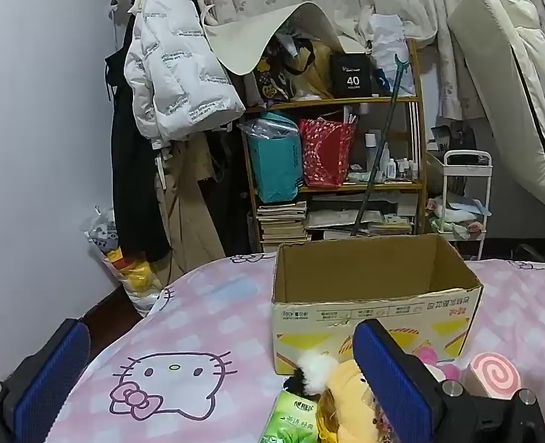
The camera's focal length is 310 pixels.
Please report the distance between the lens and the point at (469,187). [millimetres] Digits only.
1159

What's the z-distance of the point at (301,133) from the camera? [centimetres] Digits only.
113.6

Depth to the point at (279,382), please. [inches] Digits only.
13.4

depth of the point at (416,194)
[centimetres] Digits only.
116.6

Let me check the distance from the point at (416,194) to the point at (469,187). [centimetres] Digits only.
28.0

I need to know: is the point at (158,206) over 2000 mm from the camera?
Nope

